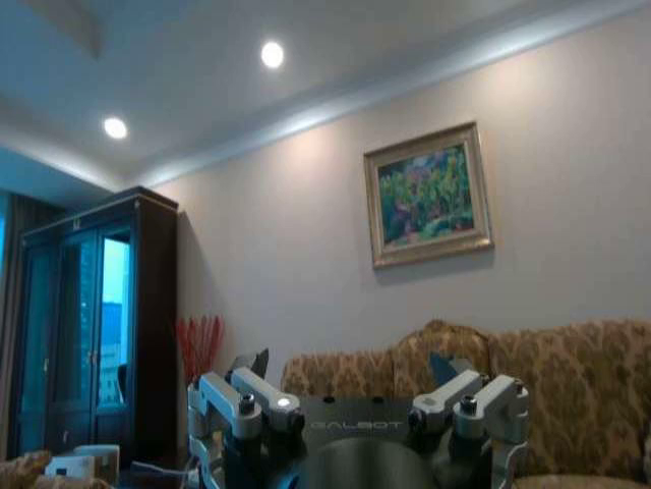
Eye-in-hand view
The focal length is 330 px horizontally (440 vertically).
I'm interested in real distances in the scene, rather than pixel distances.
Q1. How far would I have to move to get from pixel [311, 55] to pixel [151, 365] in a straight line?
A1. Pixel [311, 55] and pixel [151, 365] sit about 2.17 meters from each other.

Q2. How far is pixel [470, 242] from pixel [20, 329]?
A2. The Euclidean distance from pixel [470, 242] to pixel [20, 329] measures 4.12 meters.

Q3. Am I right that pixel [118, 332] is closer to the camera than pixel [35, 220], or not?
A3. Yes.

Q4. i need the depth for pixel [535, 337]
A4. The z-distance from the camera to pixel [535, 337] is 1.68 meters.

